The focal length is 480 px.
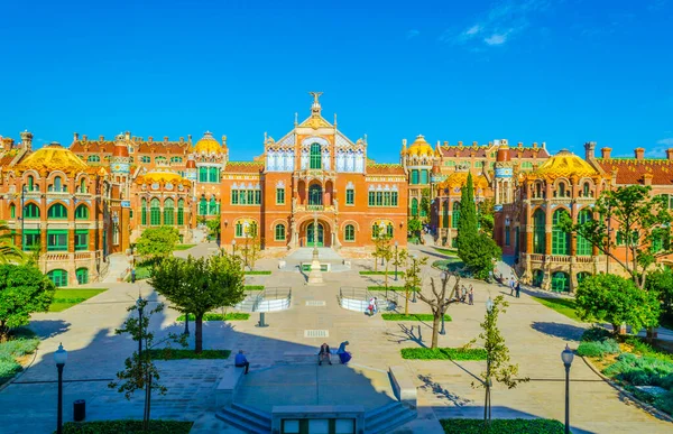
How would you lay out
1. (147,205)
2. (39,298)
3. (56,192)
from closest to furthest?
(39,298), (56,192), (147,205)

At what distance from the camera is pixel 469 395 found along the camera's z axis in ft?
60.7

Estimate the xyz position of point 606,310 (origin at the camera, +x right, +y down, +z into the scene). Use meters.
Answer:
(13.92, 4.80, 25.02)

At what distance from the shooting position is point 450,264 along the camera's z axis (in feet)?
176

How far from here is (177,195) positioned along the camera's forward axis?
77.8 metres

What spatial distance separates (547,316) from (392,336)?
40.8ft

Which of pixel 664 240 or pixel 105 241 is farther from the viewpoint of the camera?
pixel 105 241

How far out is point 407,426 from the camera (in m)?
15.8

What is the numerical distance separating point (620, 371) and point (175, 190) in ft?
226

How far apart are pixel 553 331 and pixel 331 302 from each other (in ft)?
48.5

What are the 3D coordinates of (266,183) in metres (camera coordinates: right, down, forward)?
(-8.96, -4.30, 61.97)

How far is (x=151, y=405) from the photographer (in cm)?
1730

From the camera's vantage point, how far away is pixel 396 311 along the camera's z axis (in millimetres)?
33250

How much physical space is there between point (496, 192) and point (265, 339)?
56830mm

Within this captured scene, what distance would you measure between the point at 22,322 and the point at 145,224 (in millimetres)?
54689

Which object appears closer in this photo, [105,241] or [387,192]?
[105,241]

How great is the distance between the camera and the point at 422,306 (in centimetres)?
3506

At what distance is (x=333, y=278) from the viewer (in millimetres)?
46062

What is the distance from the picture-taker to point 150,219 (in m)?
76.8

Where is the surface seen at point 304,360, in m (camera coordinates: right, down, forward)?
(-1.42, 6.37, 21.52)

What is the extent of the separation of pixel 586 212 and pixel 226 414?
3906cm

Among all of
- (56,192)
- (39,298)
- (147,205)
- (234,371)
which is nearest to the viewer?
(234,371)

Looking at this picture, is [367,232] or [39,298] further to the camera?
[367,232]
